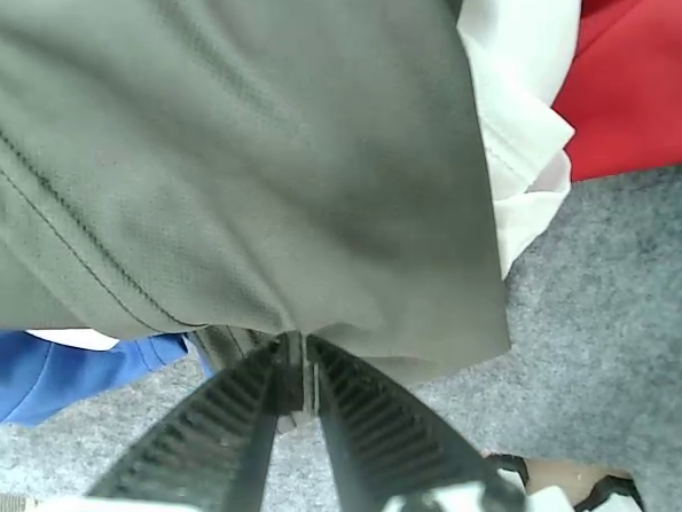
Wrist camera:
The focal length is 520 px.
Q1. What's the range from the camera to the blue shirt located at (x=57, y=365) (m)? Reply in plain English.
A1. The blue shirt located at (x=57, y=365) is at a depth of 0.185 m.

Q2. Estimate how far from the lens the olive-grey shirt located at (x=219, y=154) is. Report lengths in m. Reply in plain English.
A2. The range from the camera to the olive-grey shirt located at (x=219, y=154) is 0.135 m.

Q3. Please tell me the depth of the spot at (x=279, y=194) as seen from the camera. Report lengths in m. Reply in plain English.
A3. From where the picture was taken, the spot at (x=279, y=194) is about 0.138 m away.

Q4. Next, the distance between the olive-grey shirt located at (x=219, y=154) and the blue shirt located at (x=57, y=365). Report lengths in m. Reply in plain English.
A4. The real-world distance between the olive-grey shirt located at (x=219, y=154) and the blue shirt located at (x=57, y=365) is approximately 0.109 m.

Q5. What's the as-the-crow-flies distance from the spot at (x=608, y=278) to the spot at (x=555, y=186) (m)? Reply in plain English.
A5. The vector from the spot at (x=608, y=278) to the spot at (x=555, y=186) has a length of 0.071 m.

Q6. Along the viewing direction, how far away is the spot at (x=555, y=186) (m)? Reply in plain English.
A6. From the lens, the spot at (x=555, y=186) is about 0.162 m away.

Q7. How far is it from the spot at (x=279, y=194) over to the spot at (x=358, y=197) (m)? Reply in plain English.
A7. The actual distance between the spot at (x=279, y=194) and the spot at (x=358, y=197) is close to 0.022 m.

Q8. How far away does the spot at (x=312, y=60) sit from the point where this was shot (m)? Reply in plain English.
A8. In camera coordinates, the spot at (x=312, y=60) has a depth of 0.118 m.

